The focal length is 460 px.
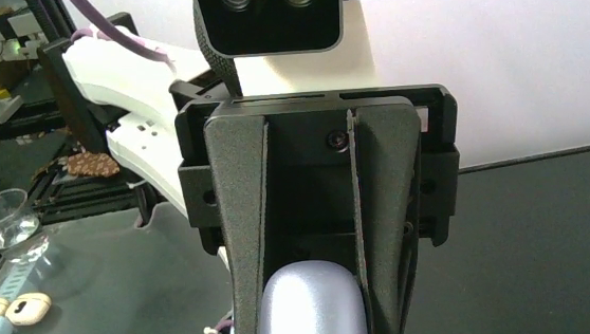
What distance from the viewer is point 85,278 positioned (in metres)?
0.658

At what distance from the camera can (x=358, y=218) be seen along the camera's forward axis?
5.10 inches

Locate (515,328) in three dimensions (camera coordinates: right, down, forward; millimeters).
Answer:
(227, 166, 453)

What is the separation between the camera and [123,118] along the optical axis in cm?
46.4

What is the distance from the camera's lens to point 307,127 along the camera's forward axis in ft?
0.508

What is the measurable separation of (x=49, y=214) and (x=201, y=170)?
2.516 ft

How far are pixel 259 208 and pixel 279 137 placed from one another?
29mm

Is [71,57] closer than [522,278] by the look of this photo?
Yes

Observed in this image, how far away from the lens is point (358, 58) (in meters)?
0.168

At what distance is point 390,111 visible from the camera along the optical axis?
14.8cm

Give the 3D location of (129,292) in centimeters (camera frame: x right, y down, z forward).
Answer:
(-22.4, 17.1, 61.7)

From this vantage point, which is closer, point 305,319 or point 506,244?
point 305,319

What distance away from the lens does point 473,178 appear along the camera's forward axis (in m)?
0.658

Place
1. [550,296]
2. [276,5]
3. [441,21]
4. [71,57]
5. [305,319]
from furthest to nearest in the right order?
[441,21], [550,296], [71,57], [276,5], [305,319]

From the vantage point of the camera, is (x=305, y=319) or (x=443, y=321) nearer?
(x=305, y=319)

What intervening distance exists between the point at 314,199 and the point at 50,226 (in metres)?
0.761

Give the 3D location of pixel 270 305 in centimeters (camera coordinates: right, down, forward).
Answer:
(-0.6, 3.6, 11.8)

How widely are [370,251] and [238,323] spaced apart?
0.141 feet

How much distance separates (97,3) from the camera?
609 mm

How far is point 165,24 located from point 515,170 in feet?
1.730

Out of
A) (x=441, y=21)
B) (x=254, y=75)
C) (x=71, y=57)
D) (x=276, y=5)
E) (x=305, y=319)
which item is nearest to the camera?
(x=305, y=319)

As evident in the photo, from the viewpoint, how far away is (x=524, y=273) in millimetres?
504

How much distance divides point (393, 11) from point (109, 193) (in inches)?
22.43
